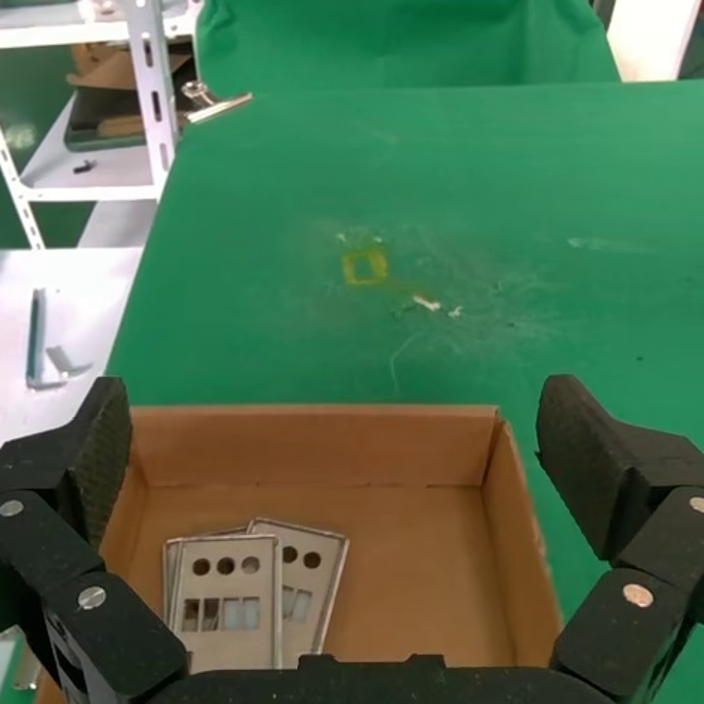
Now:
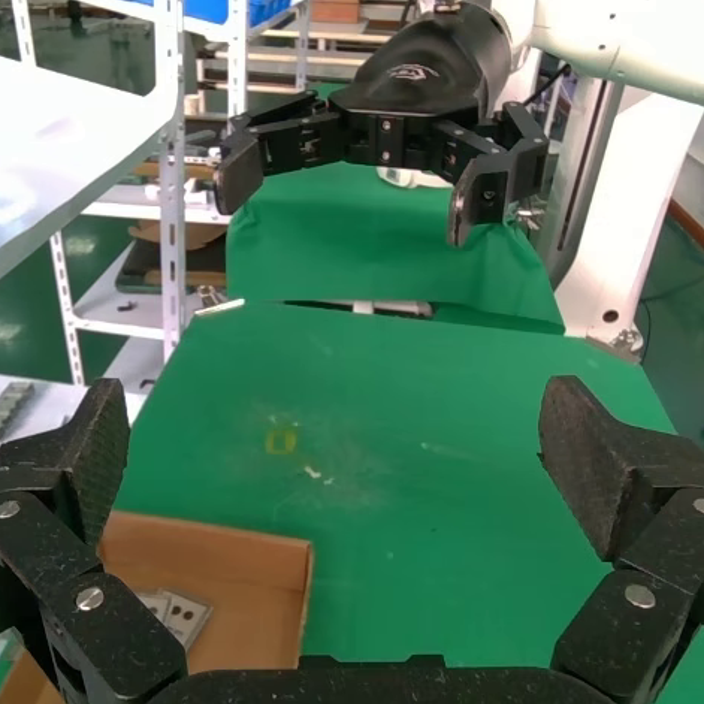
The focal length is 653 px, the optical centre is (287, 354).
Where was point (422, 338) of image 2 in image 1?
[511, 107]
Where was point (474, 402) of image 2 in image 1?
[619, 176]
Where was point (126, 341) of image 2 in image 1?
[94, 206]
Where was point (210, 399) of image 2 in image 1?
[242, 225]
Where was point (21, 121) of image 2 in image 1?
out of view
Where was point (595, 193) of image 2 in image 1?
out of view
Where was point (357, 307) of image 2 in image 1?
hidden
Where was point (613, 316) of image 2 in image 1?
hidden
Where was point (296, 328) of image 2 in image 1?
[335, 117]
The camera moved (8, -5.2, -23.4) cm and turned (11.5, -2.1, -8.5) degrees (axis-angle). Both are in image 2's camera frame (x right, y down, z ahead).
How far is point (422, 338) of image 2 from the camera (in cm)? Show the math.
Same point in image 1: (511, 107)
Lens distortion: small
Without the rotation = (511, 107) rotated by (-11.5, 2.1, 8.5) degrees = (550, 281)
Disparity in x = 550 - 422 = 128 px
Pixels from centre = 550 - 287 = 263 px
Depth = (focal length × move right - pixels from centre × move ahead) / disparity = (653 × 8 - 263 × (-23.4)) / 128 = (5224 - (-6154.2)) / 128 = 11378.2 / 128 = 88.9 cm
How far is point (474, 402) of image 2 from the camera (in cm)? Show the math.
Same point in image 1: (619, 176)
Lens distortion: small
Without the rotation = (619, 176) rotated by (-11.5, 2.1, 8.5) degrees = (653, 360)
Disparity in x = 653 - 474 = 179 px
Pixels from centre = 653 - 287 = 366 px
Depth = (focal length × move right - pixels from centre × move ahead) / disparity = (653 × 8 - 366 × (-23.4)) / 179 = (5224 - (-8564.4)) / 179 = 13788.4 / 179 = 77.0 cm
